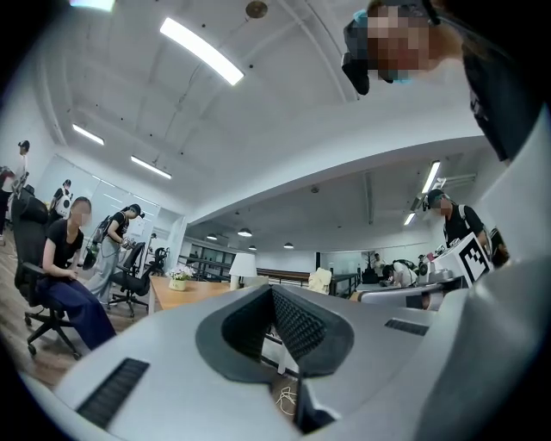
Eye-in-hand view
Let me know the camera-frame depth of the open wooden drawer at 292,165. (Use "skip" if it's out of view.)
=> skip
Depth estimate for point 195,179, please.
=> ~13.1 feet
